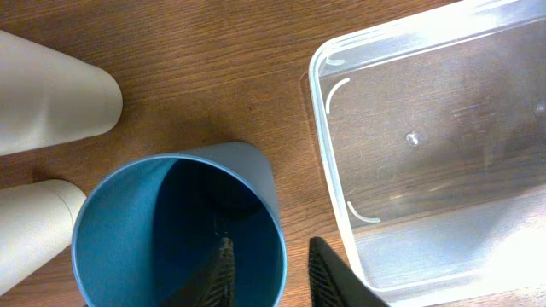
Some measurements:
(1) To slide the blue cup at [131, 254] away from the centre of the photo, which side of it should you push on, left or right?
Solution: right
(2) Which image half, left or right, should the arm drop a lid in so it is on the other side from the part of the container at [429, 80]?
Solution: left
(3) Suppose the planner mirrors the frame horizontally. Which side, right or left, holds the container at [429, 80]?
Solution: left
